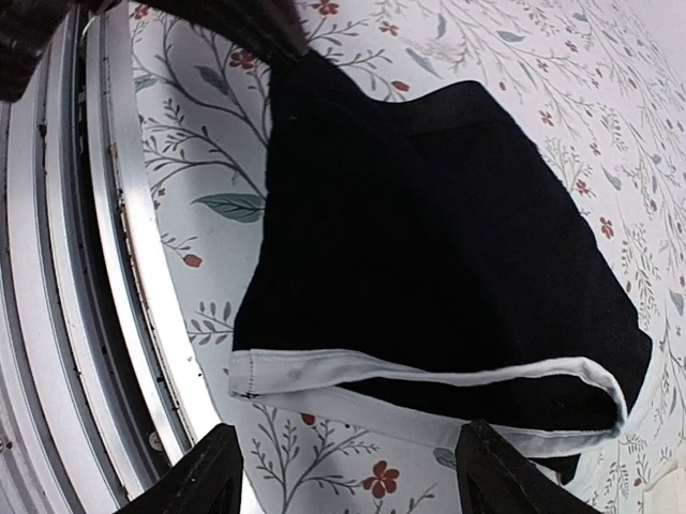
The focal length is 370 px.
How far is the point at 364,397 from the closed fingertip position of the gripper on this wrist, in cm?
6.7

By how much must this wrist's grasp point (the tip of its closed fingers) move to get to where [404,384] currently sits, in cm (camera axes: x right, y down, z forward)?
(2.6, 0.8, 6.7)

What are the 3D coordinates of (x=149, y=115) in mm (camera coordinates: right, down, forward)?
(-105, -75, 167)

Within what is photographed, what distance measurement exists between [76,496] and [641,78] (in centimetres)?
62.0

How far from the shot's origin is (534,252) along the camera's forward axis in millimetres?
184

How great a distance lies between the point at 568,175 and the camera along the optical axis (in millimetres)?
222

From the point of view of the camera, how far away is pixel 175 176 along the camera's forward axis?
163 mm

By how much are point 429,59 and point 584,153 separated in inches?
5.52

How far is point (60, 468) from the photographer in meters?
0.12

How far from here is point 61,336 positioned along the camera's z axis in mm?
133

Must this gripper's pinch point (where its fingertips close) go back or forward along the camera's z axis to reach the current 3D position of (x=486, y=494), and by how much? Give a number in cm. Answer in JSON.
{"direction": "back", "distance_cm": 1.9}

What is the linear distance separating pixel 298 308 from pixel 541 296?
130mm

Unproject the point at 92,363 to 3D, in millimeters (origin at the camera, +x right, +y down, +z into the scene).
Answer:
(-115, 50, 134)

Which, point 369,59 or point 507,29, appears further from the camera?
point 507,29

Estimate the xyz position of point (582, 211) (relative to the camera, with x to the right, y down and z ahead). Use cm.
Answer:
(16.6, -3.0, 21.7)

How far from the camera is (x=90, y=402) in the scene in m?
0.13

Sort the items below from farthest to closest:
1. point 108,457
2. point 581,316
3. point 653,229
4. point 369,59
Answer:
point 653,229 → point 369,59 → point 581,316 → point 108,457

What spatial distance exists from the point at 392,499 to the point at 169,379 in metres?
0.12

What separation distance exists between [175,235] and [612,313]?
10.01 inches

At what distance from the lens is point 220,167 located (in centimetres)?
16.9

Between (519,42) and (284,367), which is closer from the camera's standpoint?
(284,367)

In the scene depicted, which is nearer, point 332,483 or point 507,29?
point 332,483

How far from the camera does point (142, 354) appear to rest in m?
0.15

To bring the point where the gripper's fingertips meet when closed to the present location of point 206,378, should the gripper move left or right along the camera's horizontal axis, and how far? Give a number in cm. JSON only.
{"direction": "left", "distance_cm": 6.2}

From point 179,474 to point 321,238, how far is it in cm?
10.9

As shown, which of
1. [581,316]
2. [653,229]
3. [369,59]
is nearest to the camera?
[581,316]

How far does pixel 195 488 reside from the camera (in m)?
0.06
